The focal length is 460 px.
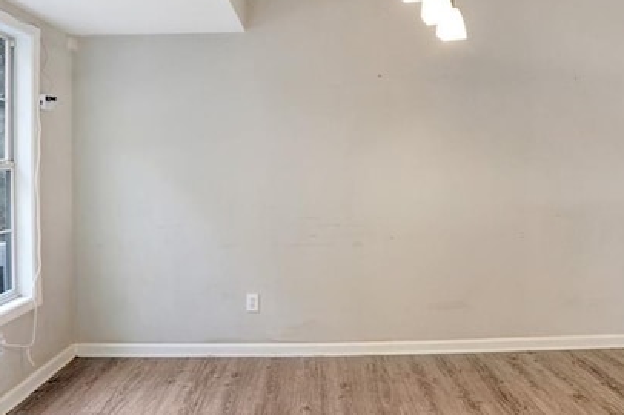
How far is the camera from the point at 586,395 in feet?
9.03

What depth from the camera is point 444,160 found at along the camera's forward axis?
3282mm

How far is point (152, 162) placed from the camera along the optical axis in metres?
3.33

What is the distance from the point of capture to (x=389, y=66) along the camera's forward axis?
3.22 meters

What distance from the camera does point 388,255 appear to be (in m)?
3.37

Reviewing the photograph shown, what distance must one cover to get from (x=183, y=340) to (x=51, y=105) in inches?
73.1

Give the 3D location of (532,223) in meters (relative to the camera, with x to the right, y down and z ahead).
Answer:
(1.63, 0.11, 3.33)

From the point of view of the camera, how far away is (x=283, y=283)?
11.2ft

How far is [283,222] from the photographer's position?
3.36m

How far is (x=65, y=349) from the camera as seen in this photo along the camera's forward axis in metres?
3.36

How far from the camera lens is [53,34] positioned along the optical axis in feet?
9.96

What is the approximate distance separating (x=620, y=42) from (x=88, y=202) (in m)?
4.08

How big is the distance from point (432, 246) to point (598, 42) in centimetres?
195

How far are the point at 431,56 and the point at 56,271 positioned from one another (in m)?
3.02

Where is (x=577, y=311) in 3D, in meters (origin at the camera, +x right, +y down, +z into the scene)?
(1.97, 0.76, 3.40)

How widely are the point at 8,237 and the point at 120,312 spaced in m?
0.93

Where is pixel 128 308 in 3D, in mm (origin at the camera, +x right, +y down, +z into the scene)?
(-1326, 715, 3446)

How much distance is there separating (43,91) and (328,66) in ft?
6.23
